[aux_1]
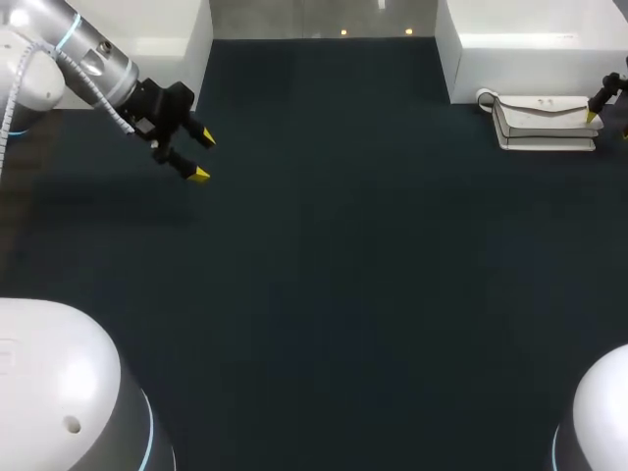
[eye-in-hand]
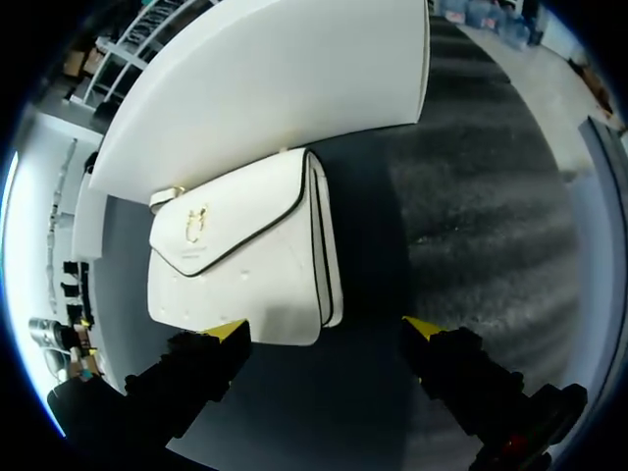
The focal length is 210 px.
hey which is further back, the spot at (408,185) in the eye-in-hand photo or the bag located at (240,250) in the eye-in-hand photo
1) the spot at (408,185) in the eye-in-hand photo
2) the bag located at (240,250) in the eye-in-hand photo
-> 1
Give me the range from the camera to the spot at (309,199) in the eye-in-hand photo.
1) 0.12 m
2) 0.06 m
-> 1
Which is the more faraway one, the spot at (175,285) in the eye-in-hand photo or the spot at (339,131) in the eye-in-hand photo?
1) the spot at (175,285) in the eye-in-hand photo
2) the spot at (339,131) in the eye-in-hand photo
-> 2
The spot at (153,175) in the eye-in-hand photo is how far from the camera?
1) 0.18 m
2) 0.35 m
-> 1
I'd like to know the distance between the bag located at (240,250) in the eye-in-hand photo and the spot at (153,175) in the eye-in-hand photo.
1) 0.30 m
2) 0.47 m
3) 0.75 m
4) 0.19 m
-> 4
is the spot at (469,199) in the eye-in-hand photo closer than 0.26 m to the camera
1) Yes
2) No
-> 1
